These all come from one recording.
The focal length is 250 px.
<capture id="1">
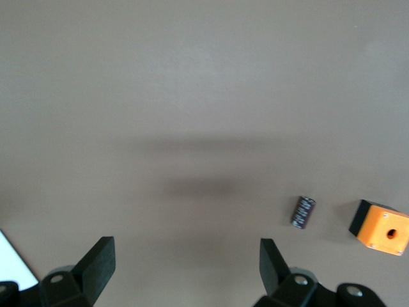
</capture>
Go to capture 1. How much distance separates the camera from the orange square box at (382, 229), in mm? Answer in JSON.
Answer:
{"result_mm": 464}
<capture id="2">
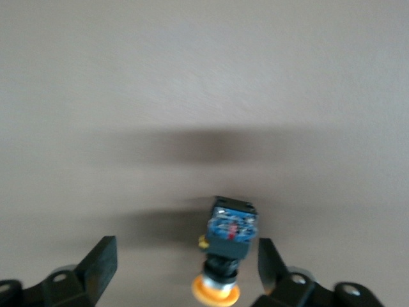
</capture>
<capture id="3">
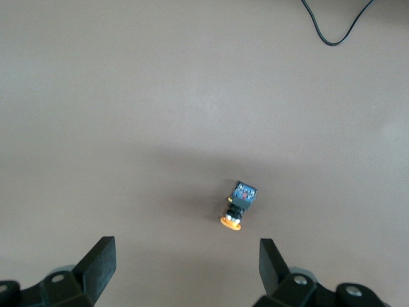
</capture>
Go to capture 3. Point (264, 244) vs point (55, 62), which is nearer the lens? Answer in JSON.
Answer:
{"result": "point (264, 244)"}
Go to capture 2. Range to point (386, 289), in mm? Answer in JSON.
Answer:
{"result_mm": 221}
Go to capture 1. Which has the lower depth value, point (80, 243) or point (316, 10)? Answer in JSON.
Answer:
{"result": "point (316, 10)"}
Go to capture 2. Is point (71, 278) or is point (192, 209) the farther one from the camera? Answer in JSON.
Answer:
{"result": "point (192, 209)"}
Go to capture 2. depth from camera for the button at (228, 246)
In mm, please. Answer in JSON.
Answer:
{"result_mm": 189}
